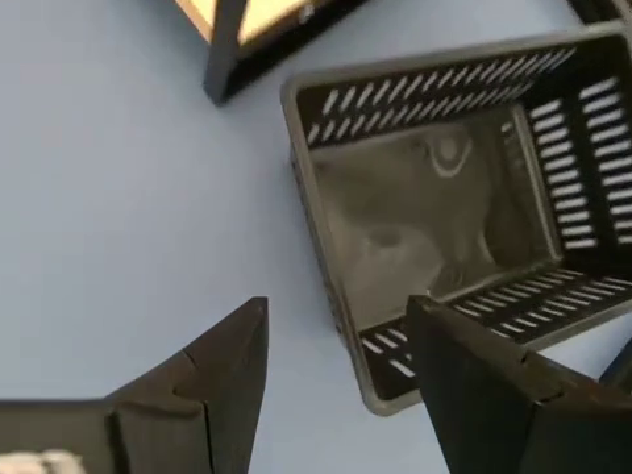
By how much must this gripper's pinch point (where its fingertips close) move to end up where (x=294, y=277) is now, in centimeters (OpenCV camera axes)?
(-1.5, -0.1, 7.6)

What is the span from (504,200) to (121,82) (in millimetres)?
187

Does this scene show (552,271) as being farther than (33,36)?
Yes

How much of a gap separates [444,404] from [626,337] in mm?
214

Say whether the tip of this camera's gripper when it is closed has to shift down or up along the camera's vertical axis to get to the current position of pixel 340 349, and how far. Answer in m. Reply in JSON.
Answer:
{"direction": "down", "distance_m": 0.031}

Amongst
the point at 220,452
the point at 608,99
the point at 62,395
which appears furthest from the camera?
the point at 608,99

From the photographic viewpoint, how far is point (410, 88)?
0.532 ft

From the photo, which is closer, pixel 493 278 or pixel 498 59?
pixel 498 59

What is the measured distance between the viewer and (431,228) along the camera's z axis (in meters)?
0.20

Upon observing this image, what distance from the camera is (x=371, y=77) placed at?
0.14m

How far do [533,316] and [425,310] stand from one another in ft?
0.33

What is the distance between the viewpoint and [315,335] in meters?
0.19

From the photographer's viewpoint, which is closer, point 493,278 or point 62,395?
point 62,395

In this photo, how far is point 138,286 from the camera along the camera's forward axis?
168mm

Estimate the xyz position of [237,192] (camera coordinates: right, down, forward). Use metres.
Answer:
(-0.034, -0.019, 0.182)

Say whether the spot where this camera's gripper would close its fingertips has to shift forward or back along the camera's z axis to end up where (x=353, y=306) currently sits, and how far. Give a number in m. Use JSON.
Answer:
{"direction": "forward", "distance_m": 0.082}

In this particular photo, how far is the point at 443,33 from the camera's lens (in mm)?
218

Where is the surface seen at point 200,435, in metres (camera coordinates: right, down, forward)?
(-0.015, 0.025, 0.053)

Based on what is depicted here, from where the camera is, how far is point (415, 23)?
8.45 inches

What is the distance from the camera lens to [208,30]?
154 millimetres

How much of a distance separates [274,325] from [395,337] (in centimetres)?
5.2

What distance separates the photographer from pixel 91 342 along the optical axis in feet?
0.53

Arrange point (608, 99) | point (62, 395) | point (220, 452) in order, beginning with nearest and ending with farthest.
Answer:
1. point (220, 452)
2. point (62, 395)
3. point (608, 99)

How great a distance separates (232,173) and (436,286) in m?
0.11

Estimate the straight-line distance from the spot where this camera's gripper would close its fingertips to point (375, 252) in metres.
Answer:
0.09

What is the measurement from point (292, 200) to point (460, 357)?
0.12 metres

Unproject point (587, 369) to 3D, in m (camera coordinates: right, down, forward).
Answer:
(0.144, 0.070, 0.231)
